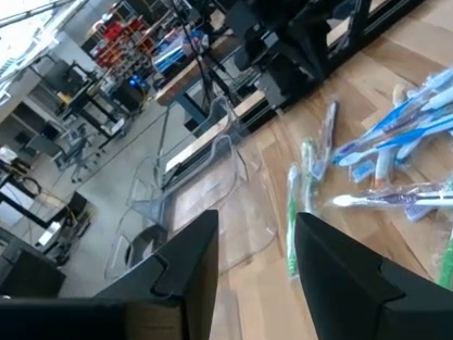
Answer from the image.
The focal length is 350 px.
1. When handing tools across in bottom-to-top image order, which of the toothbrush at column 447, row 197 or the green handle at column 451, row 255 passes over last?
[a] the toothbrush
[b] the green handle
[a] the toothbrush
2. Does the toothbrush at column 447, row 197 fall inside the right half of the frame?
[a] yes
[b] no
[a] yes
3. Which vertical line of a 3x3 composition grid lies farther from the toothbrush at column 447, row 197: left or right?
[a] left
[b] right
[a] left
